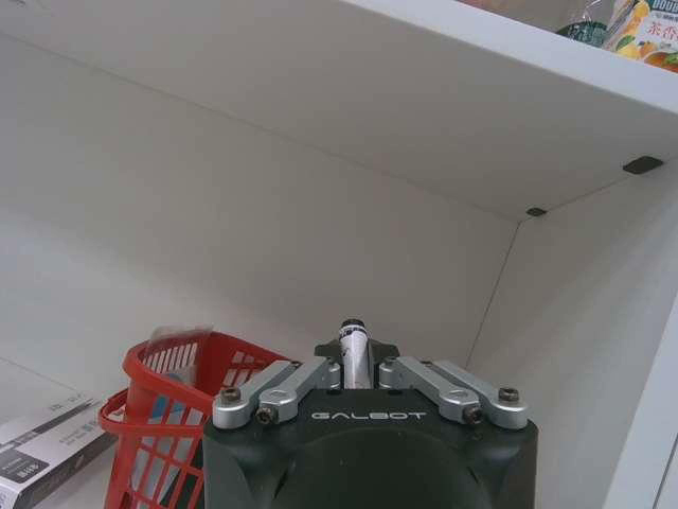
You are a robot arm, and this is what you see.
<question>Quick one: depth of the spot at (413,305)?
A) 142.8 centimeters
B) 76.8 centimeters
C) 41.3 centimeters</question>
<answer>C</answer>
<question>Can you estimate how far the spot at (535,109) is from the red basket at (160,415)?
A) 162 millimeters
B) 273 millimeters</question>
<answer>B</answer>
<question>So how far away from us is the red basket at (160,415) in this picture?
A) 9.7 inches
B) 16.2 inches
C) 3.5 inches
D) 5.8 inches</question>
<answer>A</answer>
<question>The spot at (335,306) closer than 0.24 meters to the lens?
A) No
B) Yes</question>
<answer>A</answer>
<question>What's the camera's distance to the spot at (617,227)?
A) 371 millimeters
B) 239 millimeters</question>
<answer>B</answer>
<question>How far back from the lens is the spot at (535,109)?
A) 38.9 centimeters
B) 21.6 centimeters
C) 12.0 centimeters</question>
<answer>B</answer>
